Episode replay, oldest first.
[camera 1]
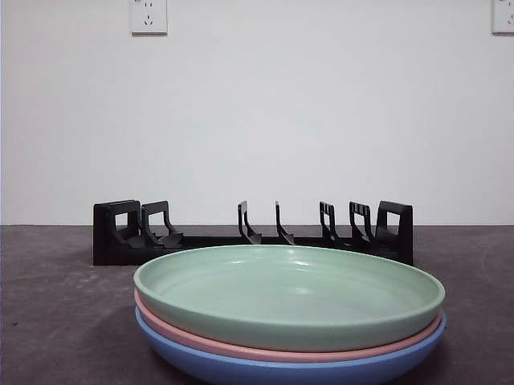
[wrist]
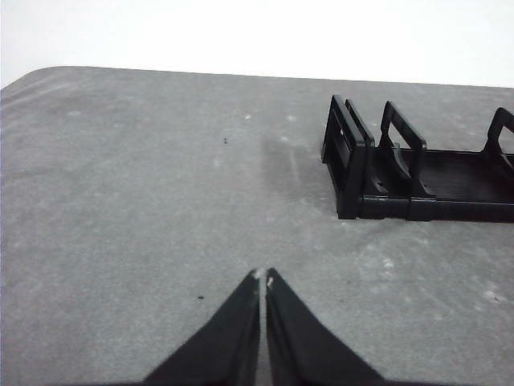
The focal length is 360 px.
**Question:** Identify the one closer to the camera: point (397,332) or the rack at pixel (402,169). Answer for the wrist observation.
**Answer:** point (397,332)

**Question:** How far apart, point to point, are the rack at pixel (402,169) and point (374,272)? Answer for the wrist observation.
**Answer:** ~13.5 cm

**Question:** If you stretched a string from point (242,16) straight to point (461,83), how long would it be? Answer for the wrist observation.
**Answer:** ~44.5 cm

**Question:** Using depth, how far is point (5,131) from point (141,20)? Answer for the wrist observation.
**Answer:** ~32.0 cm

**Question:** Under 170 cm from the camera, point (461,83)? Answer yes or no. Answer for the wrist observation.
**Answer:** yes

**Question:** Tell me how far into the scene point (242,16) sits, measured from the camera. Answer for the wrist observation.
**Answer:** ~64.8 cm

